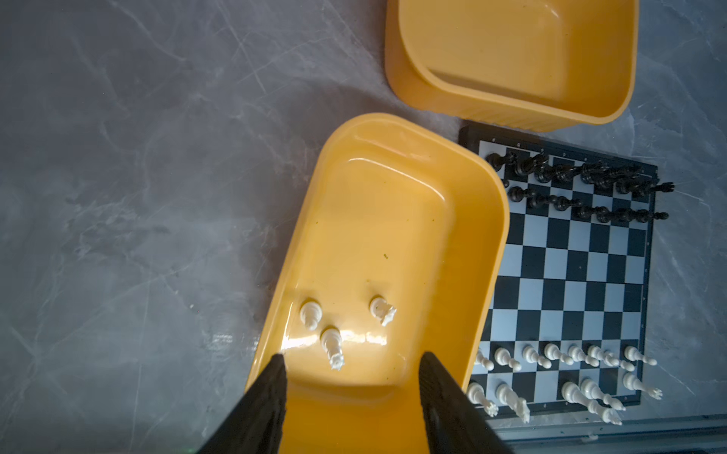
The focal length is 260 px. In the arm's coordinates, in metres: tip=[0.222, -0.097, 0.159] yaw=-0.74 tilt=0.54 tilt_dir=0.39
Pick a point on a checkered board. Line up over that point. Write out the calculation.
Checkered board: pixel (569, 297)
Where the gripper would land: (313, 284)
Error right in the image: about 0.290 m
Error up in the image: about -0.028 m
Image right, in the arm's axes = (cos(yaw), sin(yaw)) = (cos(-0.74), sin(-0.74)) = (0.738, -0.674)
Image up, in the arm's axes = (-sin(yaw), cos(yaw)) = (0.674, 0.738)
Move = error right * image right + error up * image up = 0.290 * (0.738, -0.674) + (-0.028) * (0.674, 0.738) = (0.195, -0.216) m
Target = tip + move = (0.222, -0.097) + (0.195, -0.216) = (0.417, -0.313) m
Distance to move = sqrt(0.195^2 + (-0.216)^2) = 0.291 m
Lined up before moving (within 0.02 m)? 0.291 >= 0.02, so no
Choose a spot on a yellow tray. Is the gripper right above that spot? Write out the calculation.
Yellow tray: pixel (400, 233)
Where the gripper would land: (313, 284)
Error right in the image: about 0.086 m
Error up in the image: about 0.042 m
Image right, in the arm's axes = (cos(yaw), sin(yaw)) = (cos(-0.74), sin(-0.74)) = (0.738, -0.674)
Image up, in the arm's axes = (-sin(yaw), cos(yaw)) = (0.674, 0.738)
Move = error right * image right + error up * image up = 0.086 * (0.738, -0.674) + 0.042 * (0.674, 0.738) = (0.092, -0.027) m
Target = tip + move = (0.222, -0.097) + (0.092, -0.027) = (0.314, -0.124) m
Distance to move = sqrt(0.092^2 + (-0.027)^2) = 0.096 m
Lined up (within 0.02 m)? 0.096 >= 0.02, so no
